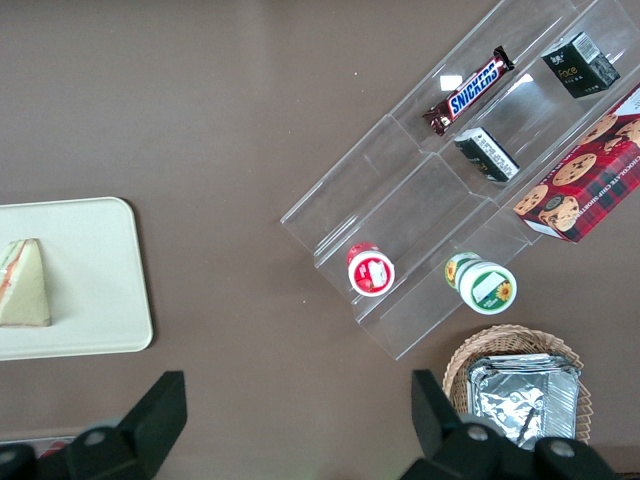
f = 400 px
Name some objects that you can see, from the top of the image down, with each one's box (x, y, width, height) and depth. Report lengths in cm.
- clear plastic organizer: [281, 0, 359, 358]; 60.5 cm
- chocolate bar: [423, 46, 92, 90]; 51.1 cm
- chocolate bar: [454, 128, 65, 54]; 45.7 cm
- red and white container: [347, 242, 48, 55]; 42.9 cm
- white green-lidded container: [445, 252, 72, 63]; 38.5 cm
- wicker basket: [443, 325, 150, 118]; 63.1 cm

